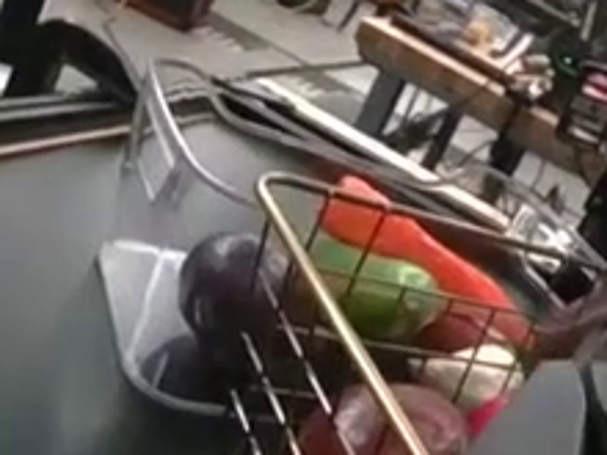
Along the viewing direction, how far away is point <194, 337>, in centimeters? 45.5cm
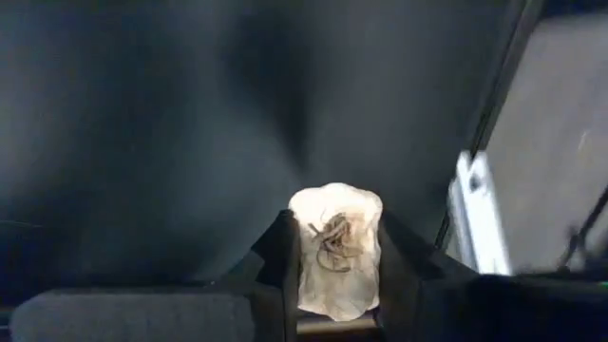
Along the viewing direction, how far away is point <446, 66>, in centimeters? 15.5cm
